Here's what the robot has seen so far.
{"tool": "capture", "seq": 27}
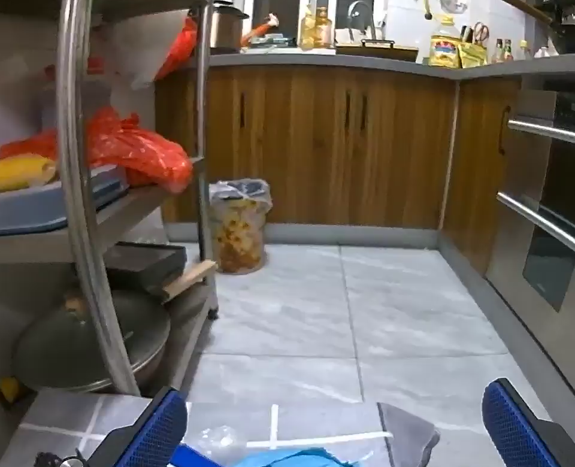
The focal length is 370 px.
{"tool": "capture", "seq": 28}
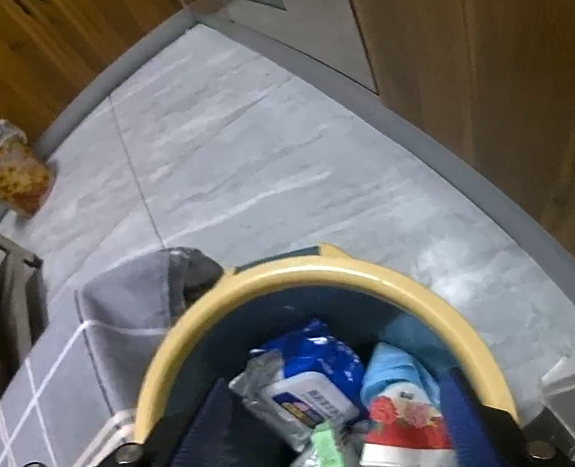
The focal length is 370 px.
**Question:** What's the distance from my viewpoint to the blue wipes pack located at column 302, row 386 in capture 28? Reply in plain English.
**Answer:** Around 28.6 cm.

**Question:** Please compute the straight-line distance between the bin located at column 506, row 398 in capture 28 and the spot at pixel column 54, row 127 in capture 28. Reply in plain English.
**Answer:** Just about 155.4 cm.

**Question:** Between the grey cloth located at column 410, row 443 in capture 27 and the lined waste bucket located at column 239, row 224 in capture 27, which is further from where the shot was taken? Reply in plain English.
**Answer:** The lined waste bucket is further away.

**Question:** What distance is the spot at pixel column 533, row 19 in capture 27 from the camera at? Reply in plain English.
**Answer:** About 131.4 cm from the camera.

